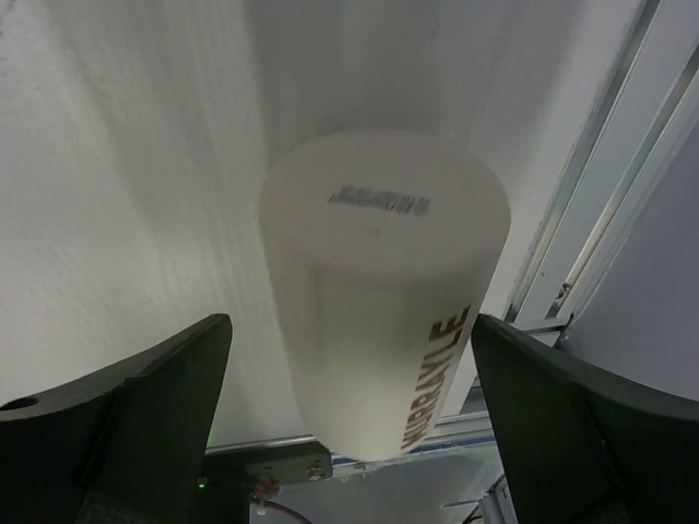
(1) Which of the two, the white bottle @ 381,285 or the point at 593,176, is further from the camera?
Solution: The point at 593,176 is more distant.
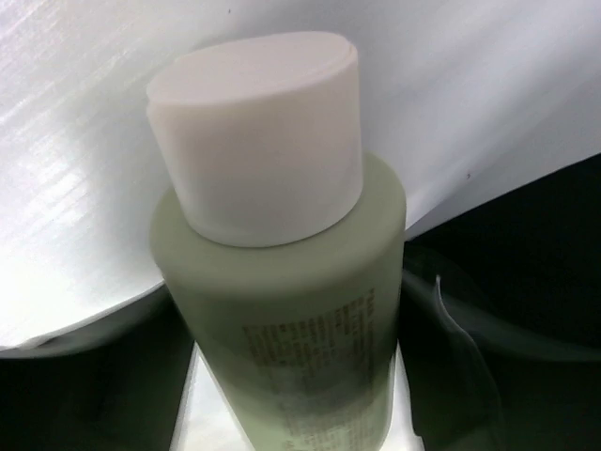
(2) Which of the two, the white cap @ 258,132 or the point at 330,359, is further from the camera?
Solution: The point at 330,359 is more distant.
